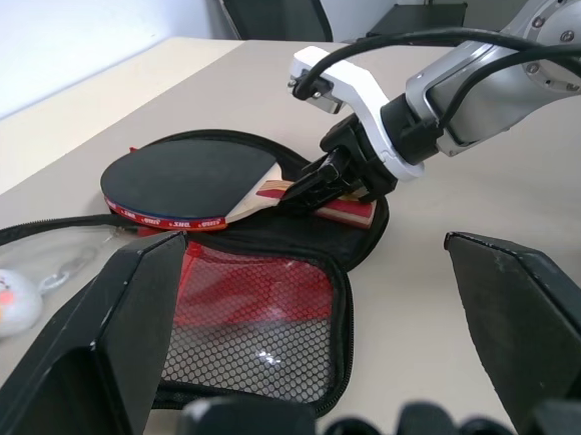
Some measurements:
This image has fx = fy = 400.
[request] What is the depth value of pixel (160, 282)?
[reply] 3.2 inches
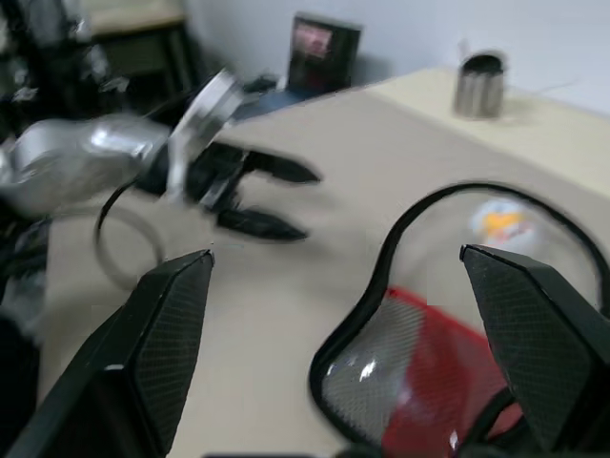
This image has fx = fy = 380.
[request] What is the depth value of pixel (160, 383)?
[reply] 2.6 inches
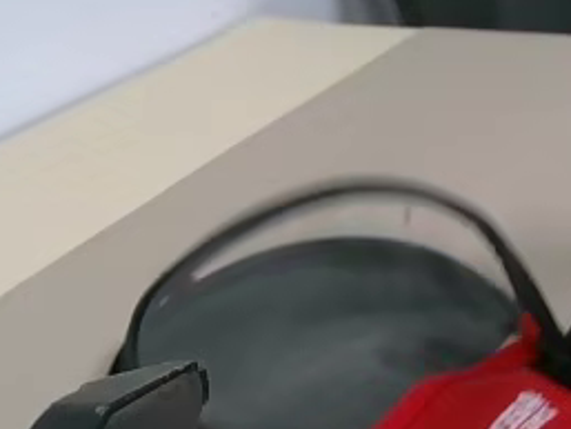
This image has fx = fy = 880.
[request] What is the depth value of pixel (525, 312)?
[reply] 13.6 inches
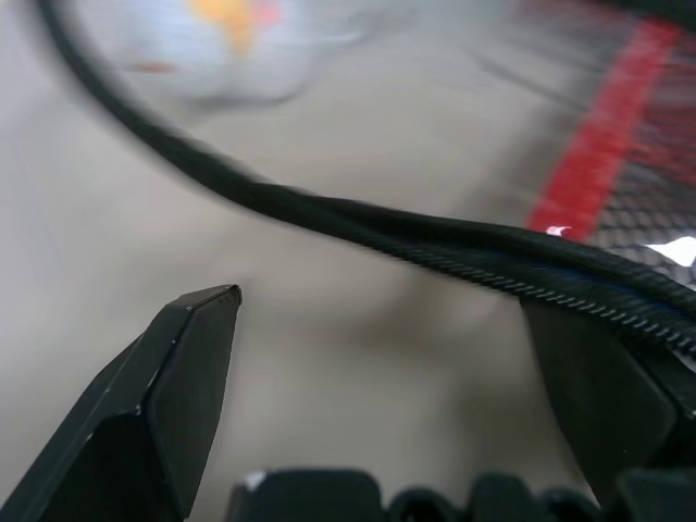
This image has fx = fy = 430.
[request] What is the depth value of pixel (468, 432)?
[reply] 3.4 inches
